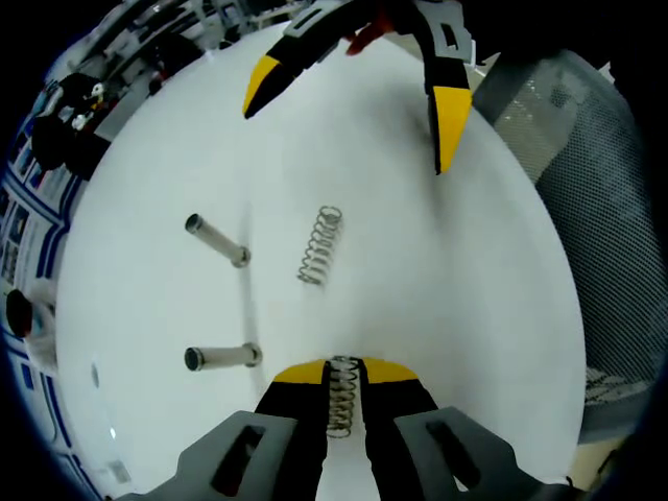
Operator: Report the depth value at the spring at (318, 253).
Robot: 14.2 cm
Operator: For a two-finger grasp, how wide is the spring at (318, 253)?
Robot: 1.8 cm
